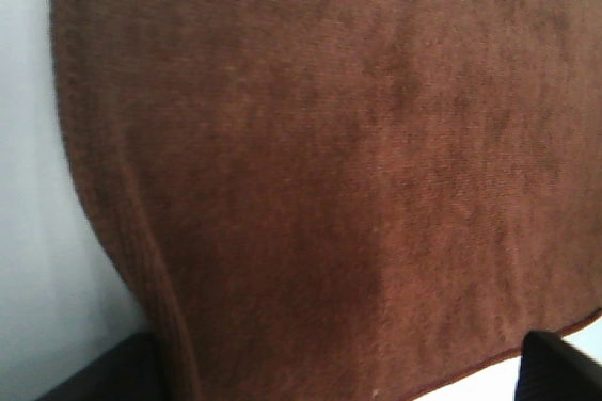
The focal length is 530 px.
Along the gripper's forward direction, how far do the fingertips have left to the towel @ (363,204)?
53 mm
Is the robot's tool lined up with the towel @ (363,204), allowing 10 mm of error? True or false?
False
